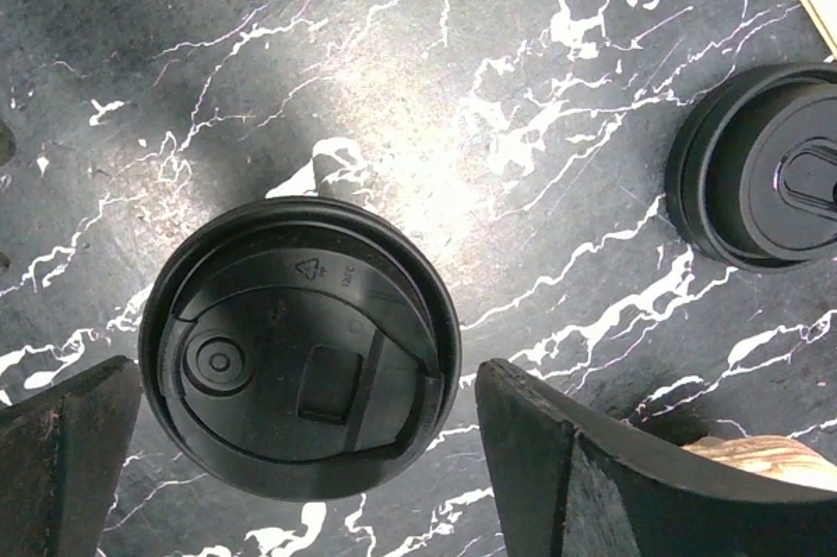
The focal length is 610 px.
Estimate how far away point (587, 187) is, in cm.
27.1
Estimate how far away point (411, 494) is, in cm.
31.4
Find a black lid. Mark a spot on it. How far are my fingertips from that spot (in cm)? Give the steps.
Where the fingertips would meet: pixel (303, 369), depth ≈ 14.9 cm
Black lid: pixel (302, 351), depth ≈ 15.4 cm
Ahead = object depth - fingertip depth = 15.4 - 14.9 = 0.5 cm
Right of the fingertips ≈ 0.0 cm
Down from the fingertips ≈ -0.4 cm
Straight-line distance = √(ahead² + right² + down²) = √(0.5² + 0.0² + (-0.4)²) = 0.6 cm
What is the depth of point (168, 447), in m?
0.296
